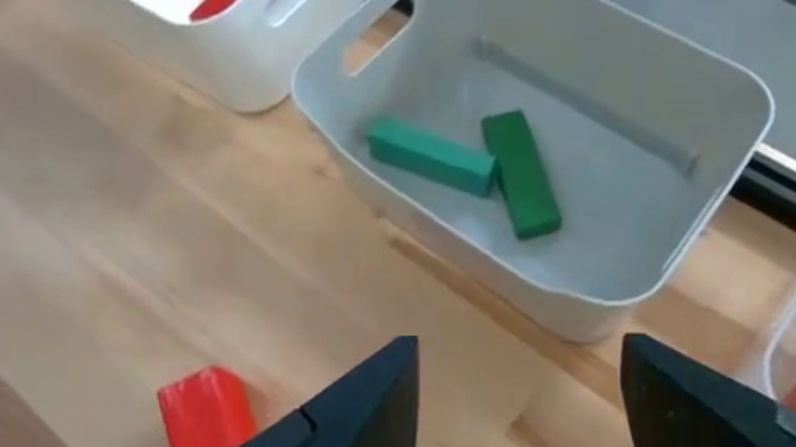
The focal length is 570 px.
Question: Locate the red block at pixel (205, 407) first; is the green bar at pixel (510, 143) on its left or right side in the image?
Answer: right

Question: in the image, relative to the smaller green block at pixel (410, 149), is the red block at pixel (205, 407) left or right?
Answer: left

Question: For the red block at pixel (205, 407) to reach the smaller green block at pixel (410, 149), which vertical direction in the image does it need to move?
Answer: up

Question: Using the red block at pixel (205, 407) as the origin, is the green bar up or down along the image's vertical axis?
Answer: up

